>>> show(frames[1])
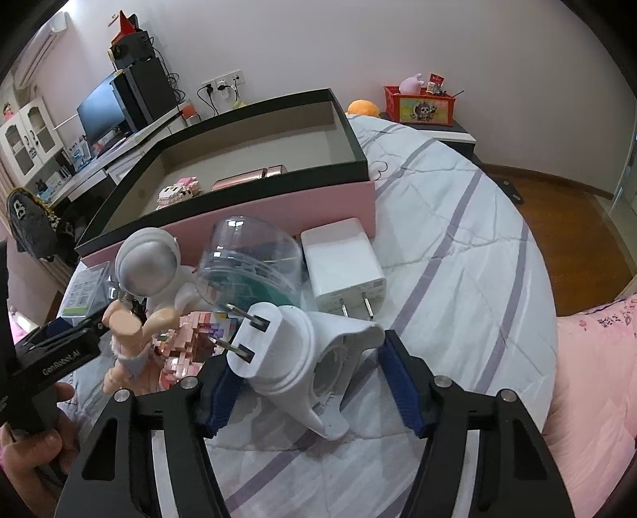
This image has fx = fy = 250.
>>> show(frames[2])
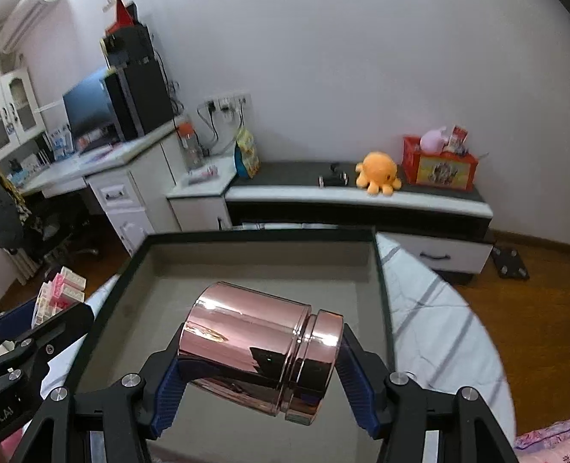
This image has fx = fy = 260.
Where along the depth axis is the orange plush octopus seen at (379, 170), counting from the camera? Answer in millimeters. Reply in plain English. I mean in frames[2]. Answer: Looks like 976 mm.
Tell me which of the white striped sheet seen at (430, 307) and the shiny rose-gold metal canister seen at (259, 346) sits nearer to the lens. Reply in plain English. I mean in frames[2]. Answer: The closer one is the shiny rose-gold metal canister.
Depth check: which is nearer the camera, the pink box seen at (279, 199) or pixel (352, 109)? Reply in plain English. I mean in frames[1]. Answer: The pink box seen at (279, 199) is nearer.
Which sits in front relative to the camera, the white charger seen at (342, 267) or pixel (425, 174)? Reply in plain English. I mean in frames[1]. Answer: That's the white charger seen at (342, 267).
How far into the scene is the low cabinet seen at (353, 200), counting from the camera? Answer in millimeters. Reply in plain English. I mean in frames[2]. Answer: Maybe 992 mm.
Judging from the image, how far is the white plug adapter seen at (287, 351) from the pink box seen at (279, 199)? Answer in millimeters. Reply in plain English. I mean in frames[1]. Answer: 92 mm
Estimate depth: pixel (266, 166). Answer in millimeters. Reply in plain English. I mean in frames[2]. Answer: 1313 mm, roughly.
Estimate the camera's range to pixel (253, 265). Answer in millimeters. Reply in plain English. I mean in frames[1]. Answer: That's 102 mm.
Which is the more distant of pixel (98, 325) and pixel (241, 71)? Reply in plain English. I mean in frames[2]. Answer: Pixel (241, 71) is deeper.
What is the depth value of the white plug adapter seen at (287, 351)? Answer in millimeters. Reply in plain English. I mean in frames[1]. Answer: Close to 80 mm.
